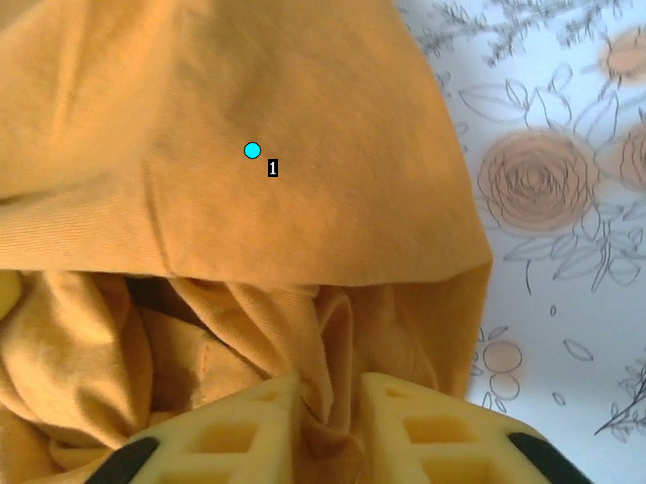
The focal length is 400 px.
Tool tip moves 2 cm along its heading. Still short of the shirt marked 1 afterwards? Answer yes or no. Yes
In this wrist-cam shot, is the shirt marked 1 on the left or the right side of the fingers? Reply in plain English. It's left for the shirt marked 1.
